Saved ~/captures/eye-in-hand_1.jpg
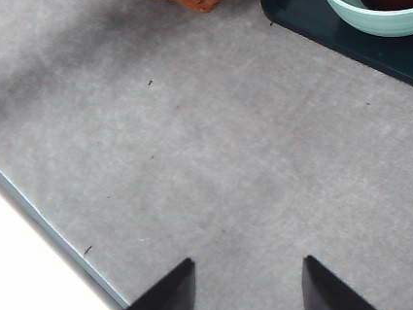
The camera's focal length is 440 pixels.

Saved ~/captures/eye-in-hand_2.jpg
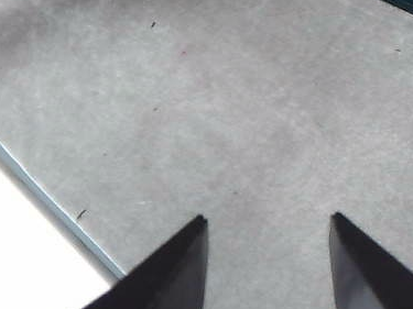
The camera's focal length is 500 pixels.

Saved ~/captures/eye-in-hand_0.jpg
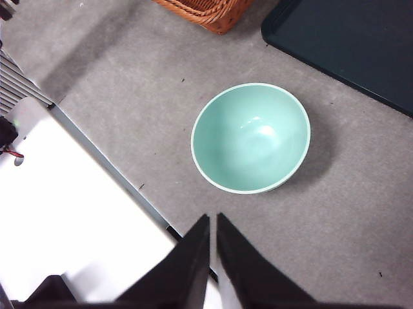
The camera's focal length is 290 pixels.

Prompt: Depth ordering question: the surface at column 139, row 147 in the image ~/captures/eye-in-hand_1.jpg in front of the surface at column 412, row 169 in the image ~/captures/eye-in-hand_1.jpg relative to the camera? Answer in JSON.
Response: {"result": false}

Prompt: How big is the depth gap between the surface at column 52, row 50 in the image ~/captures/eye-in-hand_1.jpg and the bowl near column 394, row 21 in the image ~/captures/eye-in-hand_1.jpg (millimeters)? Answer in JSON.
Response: {"result_mm": 206}

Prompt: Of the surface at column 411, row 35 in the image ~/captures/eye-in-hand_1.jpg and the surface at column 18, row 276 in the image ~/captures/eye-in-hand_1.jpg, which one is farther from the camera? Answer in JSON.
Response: {"result": "surface at column 18, row 276 in the image ~/captures/eye-in-hand_1.jpg"}

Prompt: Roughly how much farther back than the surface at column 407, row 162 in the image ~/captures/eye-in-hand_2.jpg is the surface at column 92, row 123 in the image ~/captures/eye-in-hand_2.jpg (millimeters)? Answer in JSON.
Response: {"result_mm": 108}

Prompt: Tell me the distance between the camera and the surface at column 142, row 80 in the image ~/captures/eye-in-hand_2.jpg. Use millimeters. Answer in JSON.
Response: {"result_mm": 391}

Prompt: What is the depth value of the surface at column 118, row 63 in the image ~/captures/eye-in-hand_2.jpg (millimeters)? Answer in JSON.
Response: {"result_mm": 406}

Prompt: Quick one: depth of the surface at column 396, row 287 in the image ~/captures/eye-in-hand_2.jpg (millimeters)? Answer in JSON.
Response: {"result_mm": 84}

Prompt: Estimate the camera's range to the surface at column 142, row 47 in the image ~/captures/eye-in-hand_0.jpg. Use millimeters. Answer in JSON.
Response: {"result_mm": 453}

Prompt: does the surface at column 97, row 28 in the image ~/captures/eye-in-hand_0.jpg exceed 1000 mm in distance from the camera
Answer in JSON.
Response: {"result": false}

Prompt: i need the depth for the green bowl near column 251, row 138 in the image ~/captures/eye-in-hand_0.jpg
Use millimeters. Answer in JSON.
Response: {"result_mm": 339}

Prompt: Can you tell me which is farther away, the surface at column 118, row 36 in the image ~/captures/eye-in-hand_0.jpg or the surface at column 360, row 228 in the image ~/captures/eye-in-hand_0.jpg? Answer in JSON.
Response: {"result": "surface at column 118, row 36 in the image ~/captures/eye-in-hand_0.jpg"}

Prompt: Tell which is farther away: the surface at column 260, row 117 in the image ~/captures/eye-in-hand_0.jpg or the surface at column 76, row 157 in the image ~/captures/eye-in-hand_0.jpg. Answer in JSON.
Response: {"result": "surface at column 76, row 157 in the image ~/captures/eye-in-hand_0.jpg"}

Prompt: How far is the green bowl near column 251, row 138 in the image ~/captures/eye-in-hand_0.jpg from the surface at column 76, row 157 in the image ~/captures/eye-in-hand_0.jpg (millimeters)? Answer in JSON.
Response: {"result_mm": 255}

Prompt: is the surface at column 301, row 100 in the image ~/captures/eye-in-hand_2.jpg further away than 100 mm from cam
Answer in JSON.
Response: {"result": true}

